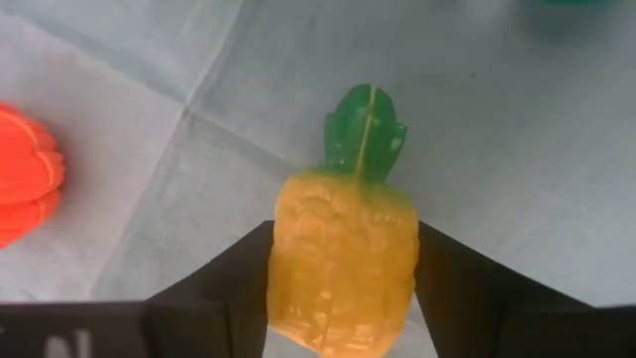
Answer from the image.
Is pixel column 522, row 173 nearer to the camera than the yellow toy pineapple @ column 343, row 263, or the other way round?
Answer:
the yellow toy pineapple @ column 343, row 263
If I'm looking through this camera, how far away is pixel column 379, row 329, in mm? Roughly is fine.
Answer:
81 mm
Depth check: which is nearer the camera, pixel column 143, row 199 or pixel column 343, row 248?
Answer:
pixel column 343, row 248
Q: distance between pixel column 143, row 199 and the yellow toy pineapple @ column 343, row 263, in mm? Roughly is fine.
Answer:
85 mm
How far do you reckon pixel column 319, row 59 is from pixel column 379, row 329, in mm? Roughly is fine.
Answer:
87 mm
Is pixel column 447, row 297 at a shallower depth than pixel column 567, row 260? Reply YES or NO.
Answer:
YES
At what distance from the camera does pixel column 319, row 59 appear, in mm? Roughly is fine.
Answer:
113 mm
